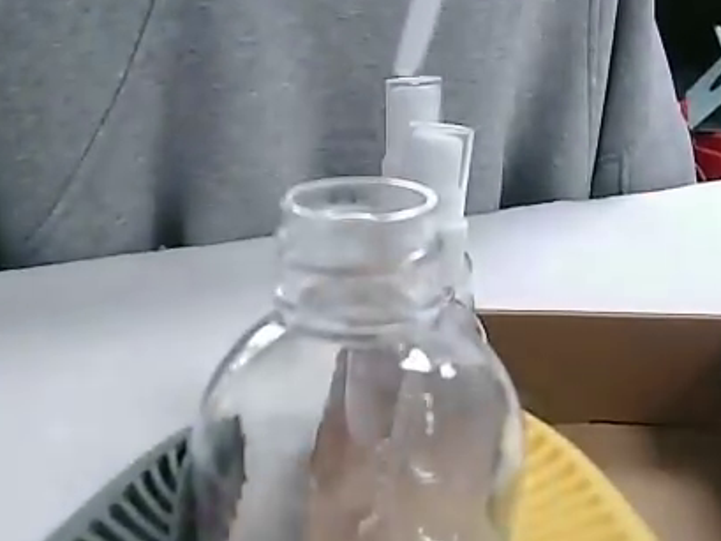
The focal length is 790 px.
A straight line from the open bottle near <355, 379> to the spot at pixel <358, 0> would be 37.0 cm long.
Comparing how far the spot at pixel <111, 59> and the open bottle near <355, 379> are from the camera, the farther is the spot at pixel <111, 59>.
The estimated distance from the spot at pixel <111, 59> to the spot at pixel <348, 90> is 12.9 cm.
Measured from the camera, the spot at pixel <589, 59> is 50.4 cm away.
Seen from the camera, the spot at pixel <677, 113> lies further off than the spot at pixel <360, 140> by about 8.5 cm.
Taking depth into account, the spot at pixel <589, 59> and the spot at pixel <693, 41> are 150.7 cm apart.
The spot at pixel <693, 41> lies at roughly 182.9 cm from the camera.
